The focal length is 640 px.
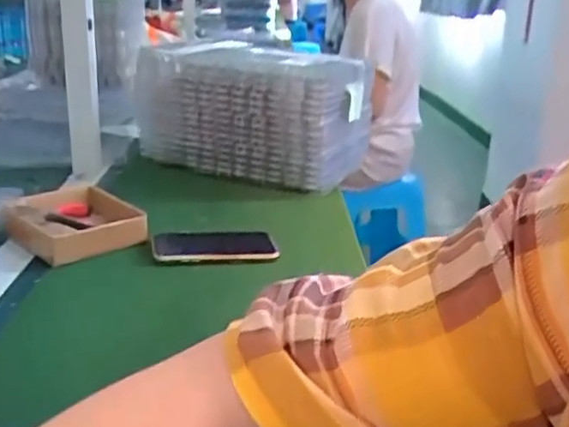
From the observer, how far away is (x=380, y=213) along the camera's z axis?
2470 millimetres

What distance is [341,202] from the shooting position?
113.0cm

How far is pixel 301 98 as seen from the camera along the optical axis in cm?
102.0

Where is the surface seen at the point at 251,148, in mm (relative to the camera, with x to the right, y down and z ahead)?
(-57, -112, 1114)

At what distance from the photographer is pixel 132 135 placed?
1.427 meters

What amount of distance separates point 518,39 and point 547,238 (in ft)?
9.004

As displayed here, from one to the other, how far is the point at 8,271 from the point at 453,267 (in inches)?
23.85

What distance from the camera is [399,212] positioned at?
8.107 feet

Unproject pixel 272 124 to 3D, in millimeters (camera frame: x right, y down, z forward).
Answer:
(-20, -149, 1083)

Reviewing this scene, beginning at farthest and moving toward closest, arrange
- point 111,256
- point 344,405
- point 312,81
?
1. point 312,81
2. point 111,256
3. point 344,405

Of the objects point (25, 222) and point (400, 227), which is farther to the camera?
point (400, 227)

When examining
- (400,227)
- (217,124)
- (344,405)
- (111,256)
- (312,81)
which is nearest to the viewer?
(344,405)

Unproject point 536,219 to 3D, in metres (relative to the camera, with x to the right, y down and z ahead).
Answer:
(0.084, 0.002, 0.219)

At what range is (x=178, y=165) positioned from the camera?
1232mm

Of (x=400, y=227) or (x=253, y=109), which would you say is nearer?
(x=253, y=109)

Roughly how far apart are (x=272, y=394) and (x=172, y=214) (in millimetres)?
822

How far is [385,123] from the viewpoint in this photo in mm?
1919

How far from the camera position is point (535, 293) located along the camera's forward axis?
213 millimetres

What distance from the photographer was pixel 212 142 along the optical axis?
1.158 metres

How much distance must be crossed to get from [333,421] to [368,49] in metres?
1.627

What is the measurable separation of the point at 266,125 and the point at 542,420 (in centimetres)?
89.4

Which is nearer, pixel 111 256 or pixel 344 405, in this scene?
pixel 344 405

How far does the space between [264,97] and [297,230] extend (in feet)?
0.771
